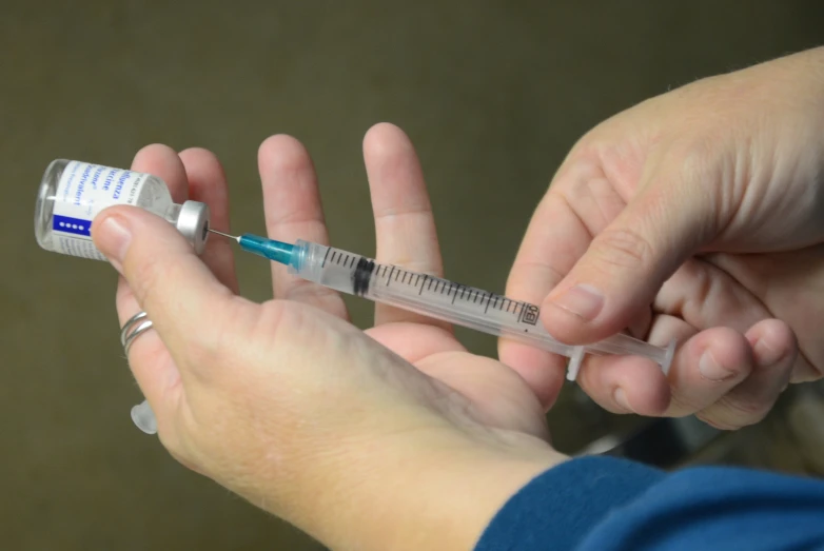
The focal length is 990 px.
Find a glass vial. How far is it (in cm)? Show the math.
Pixel: (100, 193)
Edge pixels: (37, 203), (208, 208)
Apparent size = sqrt((208 - 37)^2 + (208 - 203)^2) = 171 px
Actual size ≈ 4.3 cm
Depth = focal length * actual size / apparent size = 990 * 4.3 / 171 = 24.9 cm
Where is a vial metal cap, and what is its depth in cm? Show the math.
Pixel: (194, 223)
Edge pixels: (191, 201), (198, 253)
Apparent size = sqrt((198 - 191)^2 + (253 - 201)^2) = 52 px
Actual size ≈ 1.3 cm
Depth = focal length * actual size / apparent size = 990 * 1.3 / 52 = 24.8 cm
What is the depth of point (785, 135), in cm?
25.8
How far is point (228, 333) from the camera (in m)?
0.212
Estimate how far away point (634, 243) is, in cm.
23.5
